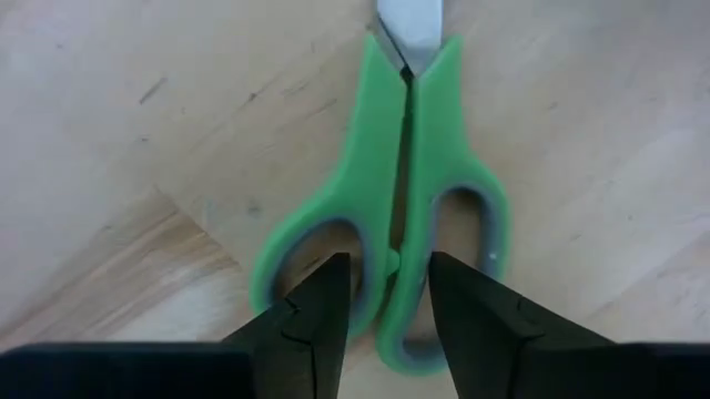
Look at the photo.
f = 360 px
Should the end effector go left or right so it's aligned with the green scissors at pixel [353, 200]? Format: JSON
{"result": "left"}
